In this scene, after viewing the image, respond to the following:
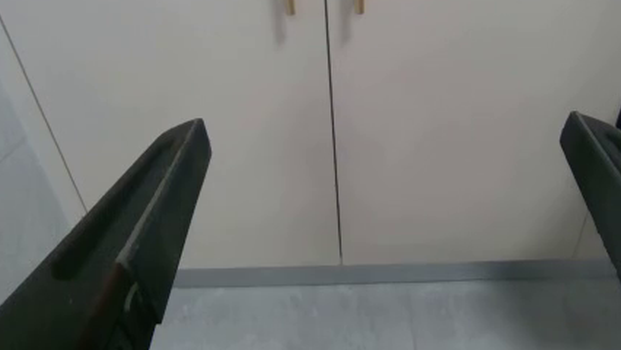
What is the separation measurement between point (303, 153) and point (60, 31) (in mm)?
345

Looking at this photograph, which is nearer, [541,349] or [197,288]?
[541,349]

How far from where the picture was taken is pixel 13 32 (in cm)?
59.8

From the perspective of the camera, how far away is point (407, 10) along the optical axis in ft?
1.805

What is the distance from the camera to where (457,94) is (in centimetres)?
61.5

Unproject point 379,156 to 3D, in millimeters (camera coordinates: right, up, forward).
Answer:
(103, 28, 689)

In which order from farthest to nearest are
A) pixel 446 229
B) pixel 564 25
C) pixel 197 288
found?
pixel 197 288 → pixel 446 229 → pixel 564 25

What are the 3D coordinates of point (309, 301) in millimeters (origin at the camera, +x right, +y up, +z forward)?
(1, -240, 919)

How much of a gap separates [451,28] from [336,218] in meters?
0.351

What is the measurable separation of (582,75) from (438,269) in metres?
0.459

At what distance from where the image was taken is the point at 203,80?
0.626 m

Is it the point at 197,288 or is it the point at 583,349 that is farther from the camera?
the point at 197,288

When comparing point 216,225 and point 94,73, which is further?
point 216,225

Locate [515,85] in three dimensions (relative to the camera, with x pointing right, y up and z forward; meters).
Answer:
(0.274, 0.120, 0.602)

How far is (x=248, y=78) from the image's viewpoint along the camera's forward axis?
619mm

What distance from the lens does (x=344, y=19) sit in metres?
0.562

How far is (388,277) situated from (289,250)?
225 millimetres

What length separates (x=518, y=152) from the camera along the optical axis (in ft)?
2.191

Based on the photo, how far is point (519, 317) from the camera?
2.794 ft

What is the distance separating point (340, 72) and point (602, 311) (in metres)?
0.680

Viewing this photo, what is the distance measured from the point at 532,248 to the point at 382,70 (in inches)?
17.10

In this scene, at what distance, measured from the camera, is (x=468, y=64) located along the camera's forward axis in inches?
23.13

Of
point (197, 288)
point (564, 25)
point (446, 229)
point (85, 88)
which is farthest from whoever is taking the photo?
point (197, 288)
